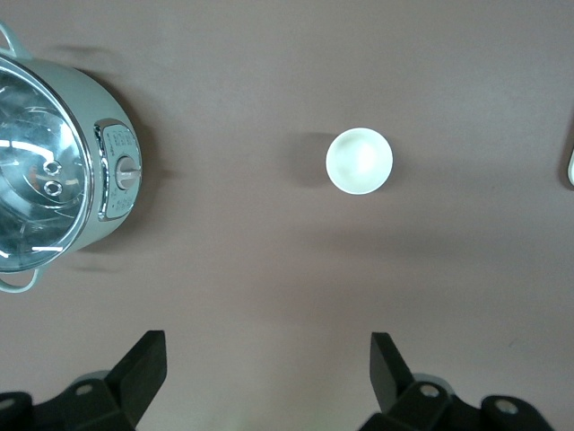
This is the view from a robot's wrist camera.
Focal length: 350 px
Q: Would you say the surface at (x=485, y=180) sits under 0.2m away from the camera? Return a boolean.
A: false
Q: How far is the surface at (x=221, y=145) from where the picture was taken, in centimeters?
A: The depth is 49cm.
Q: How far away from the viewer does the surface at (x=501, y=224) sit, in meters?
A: The camera is 0.50m from the surface at (x=501, y=224).
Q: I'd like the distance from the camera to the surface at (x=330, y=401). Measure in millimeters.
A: About 590mm from the camera.
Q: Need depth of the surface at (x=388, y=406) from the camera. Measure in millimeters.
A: 122mm, roughly.
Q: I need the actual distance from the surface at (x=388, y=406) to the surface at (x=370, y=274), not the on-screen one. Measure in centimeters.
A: Best guess: 42cm.
